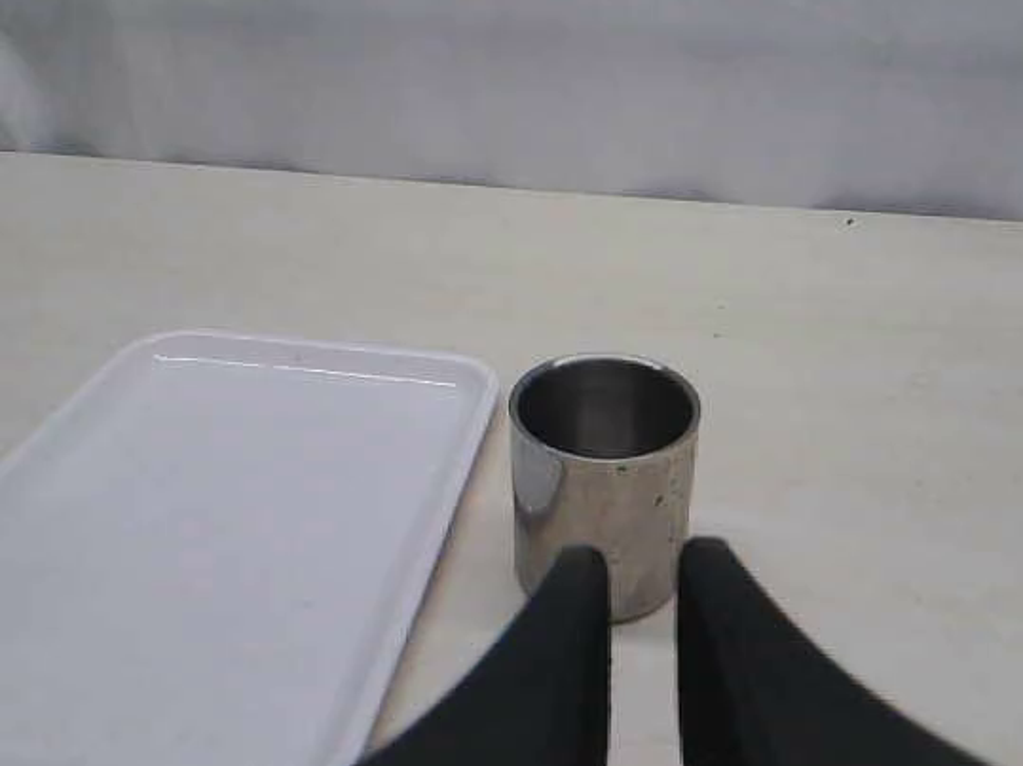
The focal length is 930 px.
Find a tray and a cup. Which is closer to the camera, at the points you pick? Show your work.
Tray: pixel (209, 545), depth ≈ 37.5 cm
Cup: pixel (604, 473), depth ≈ 32.0 cm
Depths: 32.0 < 37.5
Closer to the camera: cup
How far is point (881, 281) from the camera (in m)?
0.60
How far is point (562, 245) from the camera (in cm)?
61.5
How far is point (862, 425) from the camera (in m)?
0.47
